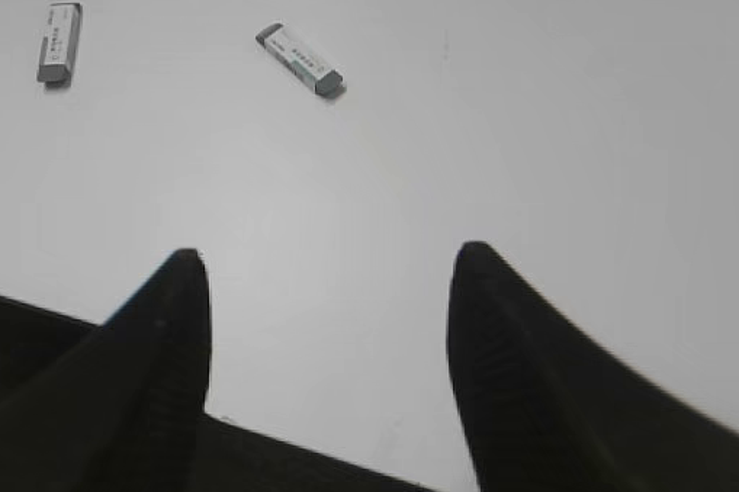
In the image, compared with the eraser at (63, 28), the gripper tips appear lower.
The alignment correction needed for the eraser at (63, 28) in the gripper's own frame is 15.3 cm to the left and 3.5 cm down.
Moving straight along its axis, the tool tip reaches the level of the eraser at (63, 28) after 32.2 cm.
